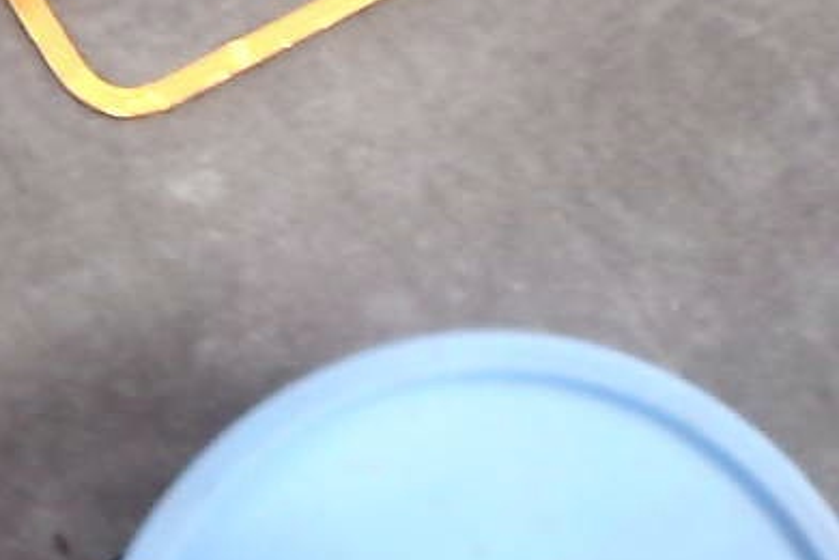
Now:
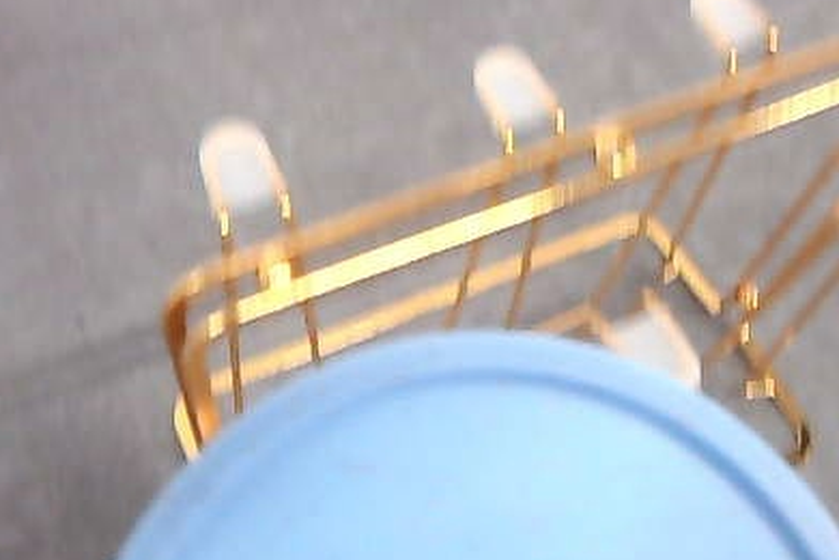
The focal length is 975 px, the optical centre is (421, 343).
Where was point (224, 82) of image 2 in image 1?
out of view
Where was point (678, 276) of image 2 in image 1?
out of view
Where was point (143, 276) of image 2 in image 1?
out of view
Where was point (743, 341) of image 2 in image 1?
out of view
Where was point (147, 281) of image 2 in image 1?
out of view
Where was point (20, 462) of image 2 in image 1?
out of view
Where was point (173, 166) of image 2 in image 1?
out of view
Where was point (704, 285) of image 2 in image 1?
out of view
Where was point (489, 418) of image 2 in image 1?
moved
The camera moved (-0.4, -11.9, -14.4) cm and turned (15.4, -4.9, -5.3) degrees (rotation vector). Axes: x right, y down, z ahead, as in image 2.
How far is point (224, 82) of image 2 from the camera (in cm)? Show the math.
Match in image 1: out of view, so can't triangulate
Depth by eye ≈ 47.8 cm
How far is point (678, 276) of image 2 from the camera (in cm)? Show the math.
Match in image 1: out of view, so can't triangulate
Depth by eye ≈ 43.9 cm
